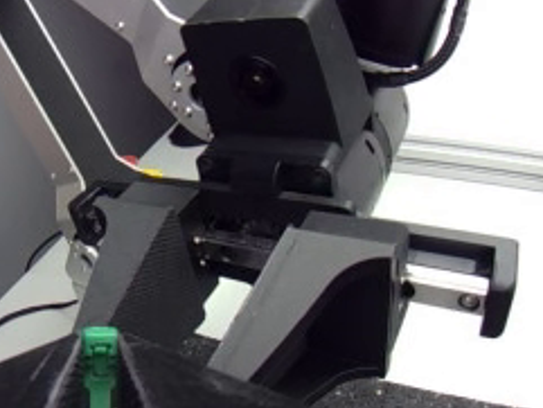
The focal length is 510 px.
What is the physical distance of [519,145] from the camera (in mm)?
654

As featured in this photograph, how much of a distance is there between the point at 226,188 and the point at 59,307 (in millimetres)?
430

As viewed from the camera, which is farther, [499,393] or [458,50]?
[458,50]

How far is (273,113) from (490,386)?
0.37 metres

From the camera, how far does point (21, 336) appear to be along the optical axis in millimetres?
483

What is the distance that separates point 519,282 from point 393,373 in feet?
0.62

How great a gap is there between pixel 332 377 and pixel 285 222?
1.95 inches

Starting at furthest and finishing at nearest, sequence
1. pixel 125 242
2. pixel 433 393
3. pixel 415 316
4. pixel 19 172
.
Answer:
pixel 19 172 → pixel 415 316 → pixel 433 393 → pixel 125 242

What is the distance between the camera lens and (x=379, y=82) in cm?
19.5

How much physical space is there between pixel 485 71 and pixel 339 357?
582mm

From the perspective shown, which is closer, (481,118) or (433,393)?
(433,393)

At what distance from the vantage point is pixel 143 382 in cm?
7.0

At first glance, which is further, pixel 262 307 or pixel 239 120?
pixel 239 120

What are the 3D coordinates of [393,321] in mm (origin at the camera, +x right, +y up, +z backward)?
(36, -32, -141)

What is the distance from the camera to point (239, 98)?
158 millimetres

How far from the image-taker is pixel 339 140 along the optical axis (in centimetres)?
15.5

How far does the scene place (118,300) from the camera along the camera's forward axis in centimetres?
13.0

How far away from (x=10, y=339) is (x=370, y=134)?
0.46 meters

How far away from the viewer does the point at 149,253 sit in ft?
0.46

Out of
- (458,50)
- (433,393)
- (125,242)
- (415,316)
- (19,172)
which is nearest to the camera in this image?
(125,242)

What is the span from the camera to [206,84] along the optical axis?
0.16 meters

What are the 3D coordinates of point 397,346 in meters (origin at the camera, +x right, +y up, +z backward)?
(0.123, -0.127, -0.456)

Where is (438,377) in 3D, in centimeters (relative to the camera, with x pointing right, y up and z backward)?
(15.5, -14.6, -41.8)
